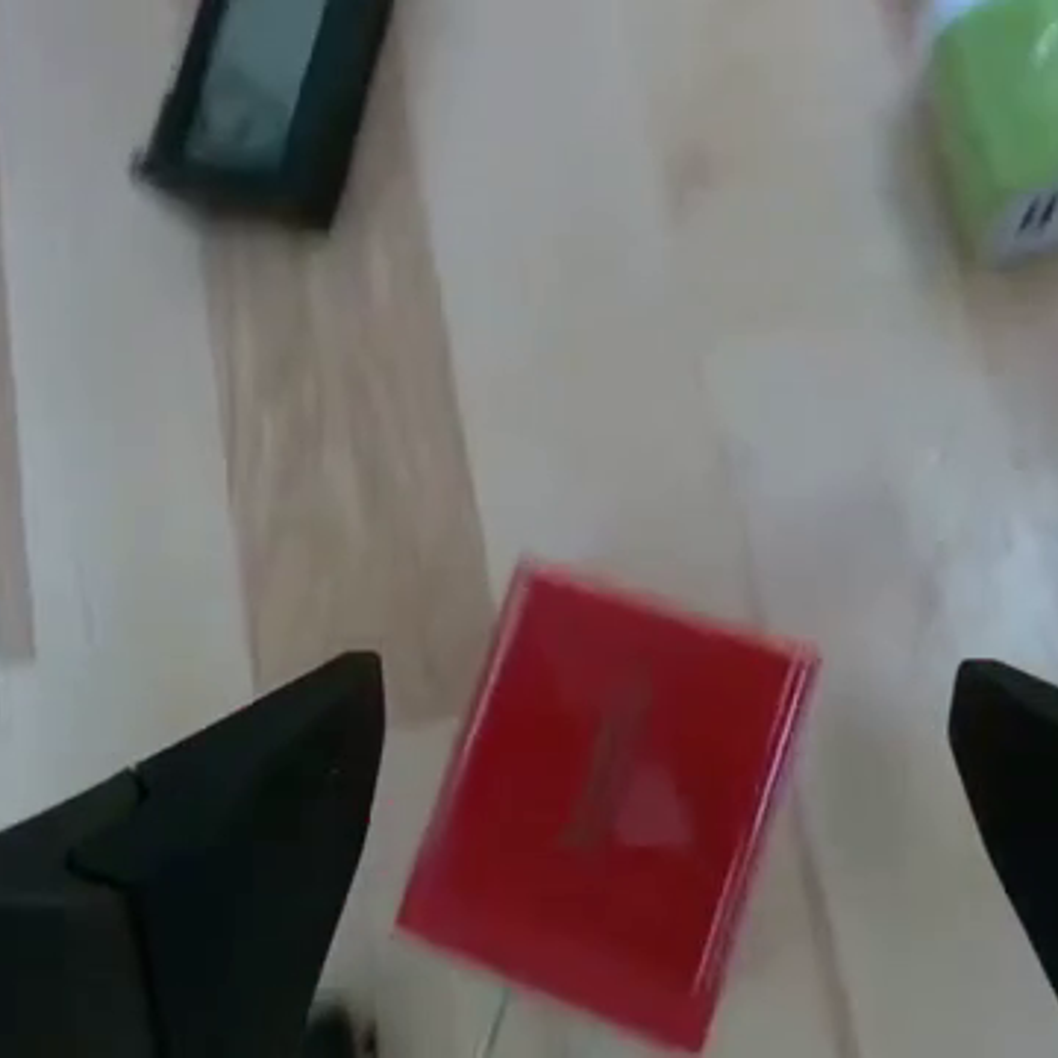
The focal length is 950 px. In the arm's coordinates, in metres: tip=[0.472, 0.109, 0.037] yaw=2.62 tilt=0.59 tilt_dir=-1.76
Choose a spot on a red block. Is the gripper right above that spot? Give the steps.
Red block: pixel (606, 794)
Going straight down, the gripper lands at: (693, 700)
Gap right in the picture ~ -0.011 m
Gap up in the picture ~ -0.012 m
Picture right, in the arm's axes = (cos(yaw), sin(yaw)) = (cos(2.62), sin(2.62)) = (-0.867, 0.498)
Picture up, in the arm's axes = (-sin(yaw), cos(yaw)) = (-0.498, -0.867)
Move = gap right * picture right + gap up * picture up = -0.011 * (-0.867, 0.498) + (-0.012) * (-0.498, -0.867) = (0.016, 0.005) m
Target = tip + move = (0.472, 0.109) + (0.016, 0.005) = (0.488, 0.114) m
Length of the move = sqrt(0.016**2 + 0.005**2) = 0.017 m
Lined up (within 0.02 m)? 0.017 < 0.02, so yes
